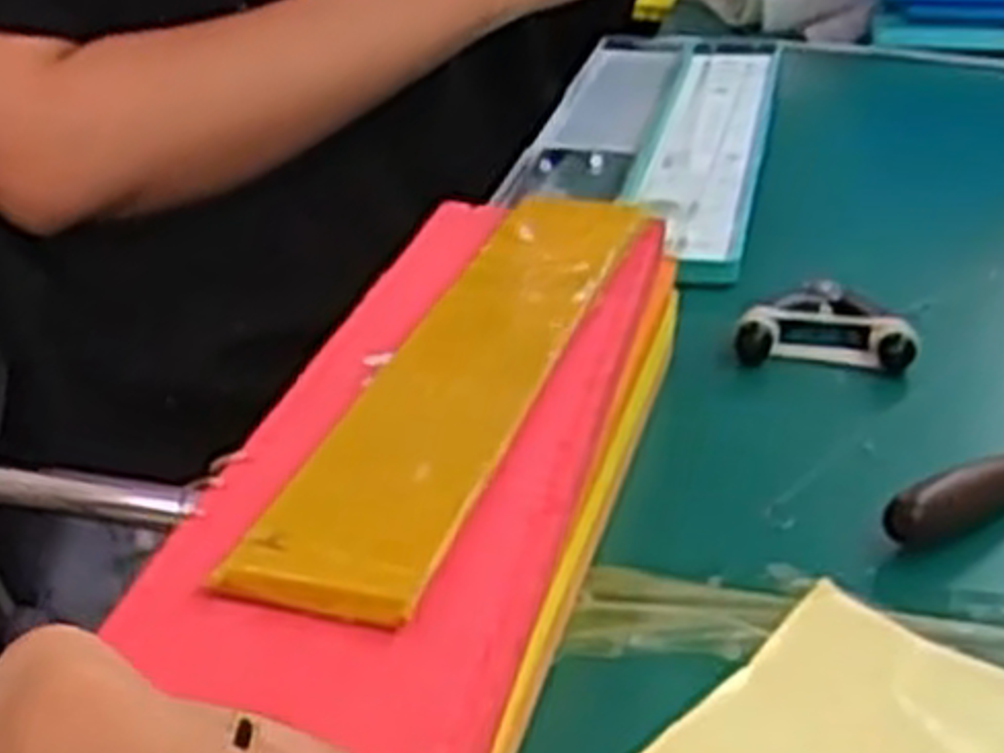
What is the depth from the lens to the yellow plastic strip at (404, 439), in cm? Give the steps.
Edges: (624, 205), (293, 612)
Real size across the line of sight ≈ 14.1 cm
Size in the image = √((624 − 293)² + (612 − 205)²) = 525 px
Focal length ≈ 1630 px
Depth = focal length × real size / size in the image = 1630 × 14.1 / 525 = 43.8 cm
